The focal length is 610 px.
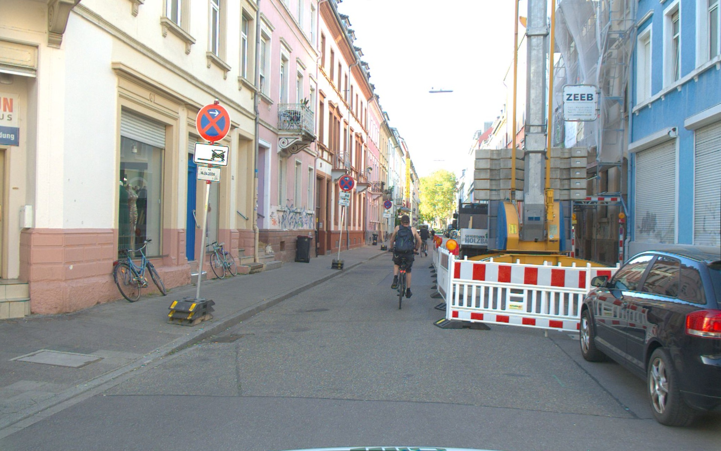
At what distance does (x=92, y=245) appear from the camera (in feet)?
33.2

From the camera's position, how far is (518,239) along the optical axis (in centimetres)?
1627

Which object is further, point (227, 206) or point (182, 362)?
point (227, 206)

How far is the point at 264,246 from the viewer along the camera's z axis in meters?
20.8

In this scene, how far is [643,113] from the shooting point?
1845cm

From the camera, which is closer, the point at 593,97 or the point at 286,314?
the point at 286,314

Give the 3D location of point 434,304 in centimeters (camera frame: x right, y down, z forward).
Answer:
(141, 163, 1259)

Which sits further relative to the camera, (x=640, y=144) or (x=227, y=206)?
(x=640, y=144)

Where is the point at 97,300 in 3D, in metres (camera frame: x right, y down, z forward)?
(-4.53, 1.26, 10.21)

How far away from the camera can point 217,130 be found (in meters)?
9.74

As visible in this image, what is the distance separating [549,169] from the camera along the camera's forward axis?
1736 centimetres

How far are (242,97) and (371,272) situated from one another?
25.1ft

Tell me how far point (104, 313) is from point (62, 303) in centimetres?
62

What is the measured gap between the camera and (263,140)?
1992cm

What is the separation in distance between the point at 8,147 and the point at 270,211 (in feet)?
38.3

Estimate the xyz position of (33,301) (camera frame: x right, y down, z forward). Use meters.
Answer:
(-4.96, 1.13, 9.04)

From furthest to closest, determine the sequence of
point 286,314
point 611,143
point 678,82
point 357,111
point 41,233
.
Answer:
1. point 357,111
2. point 611,143
3. point 678,82
4. point 286,314
5. point 41,233

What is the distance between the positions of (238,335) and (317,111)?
67.0 feet

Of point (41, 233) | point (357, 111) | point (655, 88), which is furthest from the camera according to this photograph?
point (357, 111)

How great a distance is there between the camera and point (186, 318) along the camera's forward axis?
9.43 metres

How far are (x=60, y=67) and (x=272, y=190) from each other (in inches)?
477

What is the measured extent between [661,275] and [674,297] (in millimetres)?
683

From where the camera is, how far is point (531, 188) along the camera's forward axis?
623 inches
